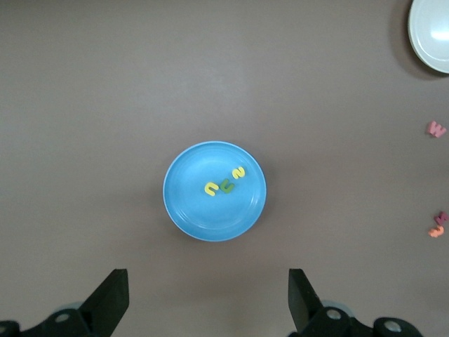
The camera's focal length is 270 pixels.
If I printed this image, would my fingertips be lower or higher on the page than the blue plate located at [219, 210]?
Lower.

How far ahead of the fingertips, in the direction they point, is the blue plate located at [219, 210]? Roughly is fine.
Roughly 0.38 meters.

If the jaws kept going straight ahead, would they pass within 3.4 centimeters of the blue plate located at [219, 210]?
nope

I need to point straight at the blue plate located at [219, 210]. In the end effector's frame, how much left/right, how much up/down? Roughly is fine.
Left 0.01 meters, then down 0.05 meters.

